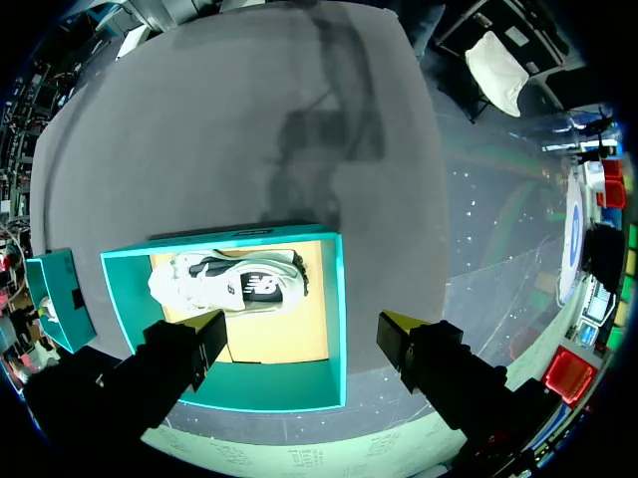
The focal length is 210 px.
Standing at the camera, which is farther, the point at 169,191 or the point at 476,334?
the point at 476,334

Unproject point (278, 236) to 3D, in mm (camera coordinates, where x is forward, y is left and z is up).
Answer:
(228, 36, 2)

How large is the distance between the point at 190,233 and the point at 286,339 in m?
0.278

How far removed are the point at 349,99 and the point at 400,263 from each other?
34.1cm

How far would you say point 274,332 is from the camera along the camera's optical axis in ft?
1.263

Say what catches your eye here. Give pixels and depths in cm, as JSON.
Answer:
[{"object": "bench", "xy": [249, 119], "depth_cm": 33.3}, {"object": "cardboard floor", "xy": [298, 328], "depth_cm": 38.8}]

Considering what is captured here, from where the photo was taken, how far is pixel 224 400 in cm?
27.6

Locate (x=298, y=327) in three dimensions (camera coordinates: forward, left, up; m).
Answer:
(0.388, 0.025, -0.174)

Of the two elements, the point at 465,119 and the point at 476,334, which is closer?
the point at 465,119

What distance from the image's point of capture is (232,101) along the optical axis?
1.064 feet

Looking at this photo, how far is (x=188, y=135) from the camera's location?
32.7 cm

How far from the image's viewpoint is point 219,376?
33.8 centimetres

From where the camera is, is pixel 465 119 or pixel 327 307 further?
pixel 465 119

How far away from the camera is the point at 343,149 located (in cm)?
35.5

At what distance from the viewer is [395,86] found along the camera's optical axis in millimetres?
342

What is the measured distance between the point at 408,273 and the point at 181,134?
0.538m

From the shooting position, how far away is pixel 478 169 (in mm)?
1145

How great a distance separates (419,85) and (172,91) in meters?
0.559
